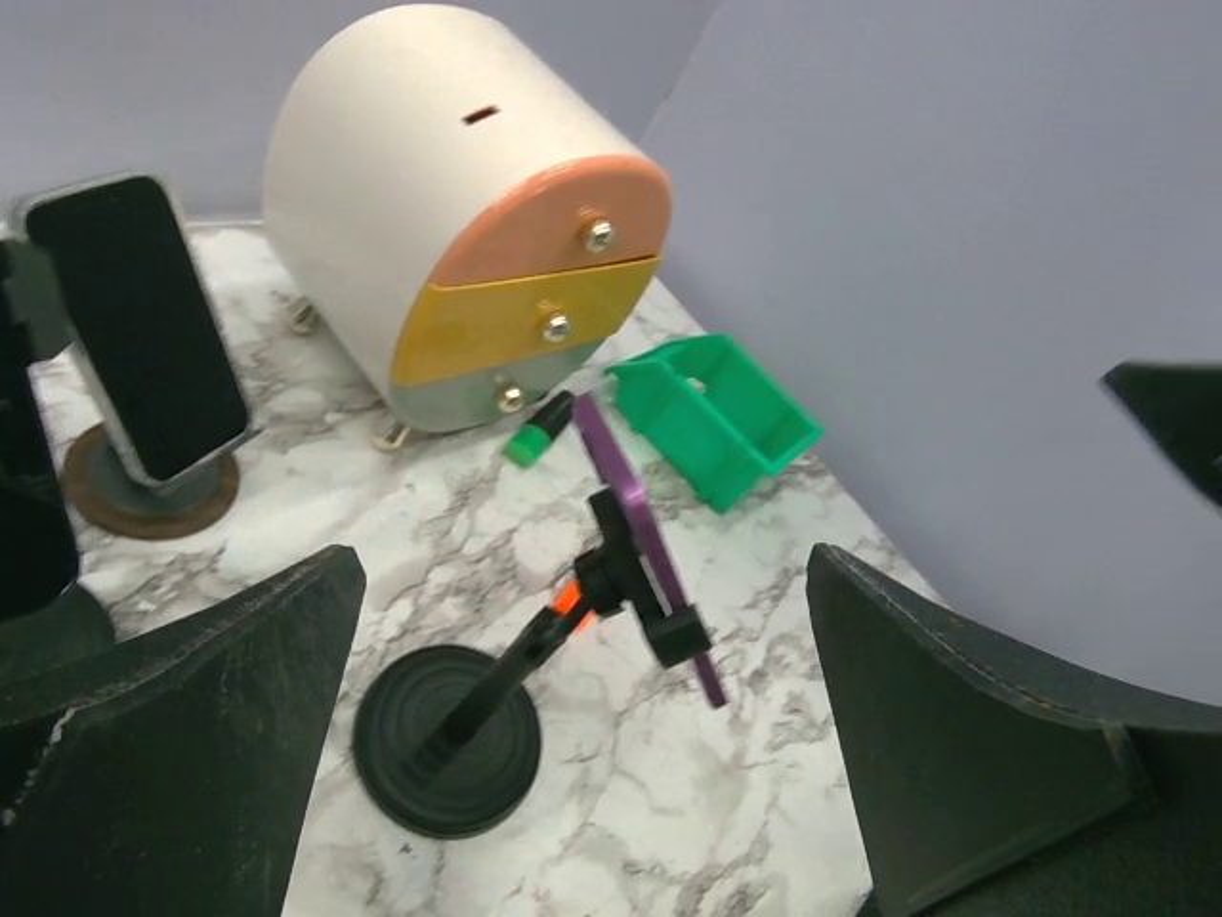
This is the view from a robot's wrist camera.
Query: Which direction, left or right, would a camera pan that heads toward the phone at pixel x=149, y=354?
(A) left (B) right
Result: A
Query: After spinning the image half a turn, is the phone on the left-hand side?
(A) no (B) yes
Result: A
